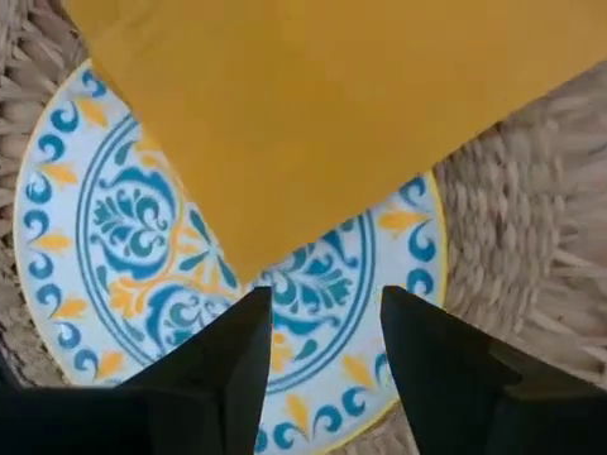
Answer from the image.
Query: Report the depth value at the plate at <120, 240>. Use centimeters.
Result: 20.1
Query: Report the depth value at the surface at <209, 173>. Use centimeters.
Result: 18.7
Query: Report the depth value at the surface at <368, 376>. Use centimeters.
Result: 18.2
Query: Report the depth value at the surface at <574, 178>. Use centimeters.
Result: 17.1
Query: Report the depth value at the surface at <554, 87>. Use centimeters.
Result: 16.4
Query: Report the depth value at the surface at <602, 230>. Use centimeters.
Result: 17.2
